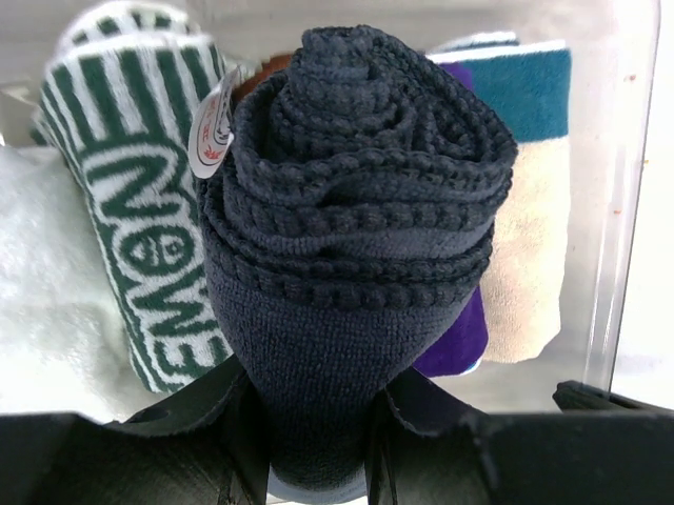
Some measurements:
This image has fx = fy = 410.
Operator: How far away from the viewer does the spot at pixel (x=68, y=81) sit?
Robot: 7.4 in
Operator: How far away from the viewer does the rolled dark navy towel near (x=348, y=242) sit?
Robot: 2.8 in
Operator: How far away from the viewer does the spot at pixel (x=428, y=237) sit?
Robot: 2.9 in
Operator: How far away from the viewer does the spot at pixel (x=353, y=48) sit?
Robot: 3.0 in
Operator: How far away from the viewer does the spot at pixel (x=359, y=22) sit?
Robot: 10.6 in
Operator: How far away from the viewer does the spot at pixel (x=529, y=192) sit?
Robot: 9.0 in
